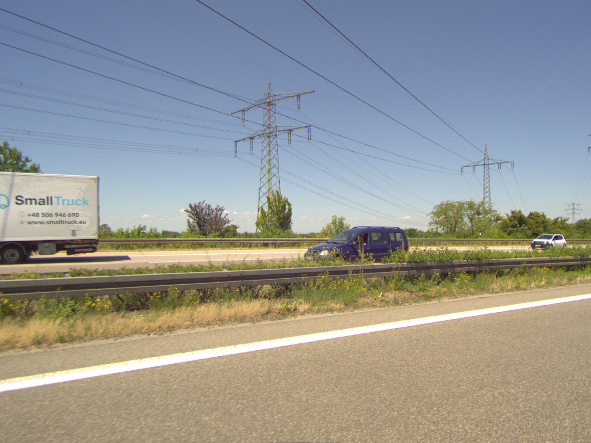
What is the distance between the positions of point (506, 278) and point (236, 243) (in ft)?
73.8

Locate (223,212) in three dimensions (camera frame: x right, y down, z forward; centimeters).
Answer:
(-649, -77, 3321)

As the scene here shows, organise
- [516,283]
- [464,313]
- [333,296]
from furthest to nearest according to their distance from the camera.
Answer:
[516,283]
[333,296]
[464,313]

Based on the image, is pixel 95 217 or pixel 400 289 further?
pixel 95 217

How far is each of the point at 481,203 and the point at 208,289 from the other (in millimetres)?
69138

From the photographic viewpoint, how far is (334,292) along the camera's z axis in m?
7.41

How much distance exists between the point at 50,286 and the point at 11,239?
1218 centimetres

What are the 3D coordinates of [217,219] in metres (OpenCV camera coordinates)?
(-6.84, -0.16, 32.34)

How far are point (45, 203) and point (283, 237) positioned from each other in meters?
15.8

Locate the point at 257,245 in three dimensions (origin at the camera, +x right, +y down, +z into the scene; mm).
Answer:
(-2692, 1677, 26166)

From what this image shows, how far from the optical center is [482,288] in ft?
29.1

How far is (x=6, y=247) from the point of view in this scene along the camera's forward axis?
47.8 ft

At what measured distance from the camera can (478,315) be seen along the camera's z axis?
6236 mm

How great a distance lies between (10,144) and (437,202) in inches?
2360

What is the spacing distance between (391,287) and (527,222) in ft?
167

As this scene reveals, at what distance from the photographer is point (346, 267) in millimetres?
8022

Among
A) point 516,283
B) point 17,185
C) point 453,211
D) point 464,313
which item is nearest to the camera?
point 464,313

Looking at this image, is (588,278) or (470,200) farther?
(470,200)

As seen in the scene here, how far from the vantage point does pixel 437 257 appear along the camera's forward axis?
958 cm

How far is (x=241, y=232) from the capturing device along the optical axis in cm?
3110

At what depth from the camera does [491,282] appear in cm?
945

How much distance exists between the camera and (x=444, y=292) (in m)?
8.33

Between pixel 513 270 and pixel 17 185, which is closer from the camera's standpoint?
pixel 513 270
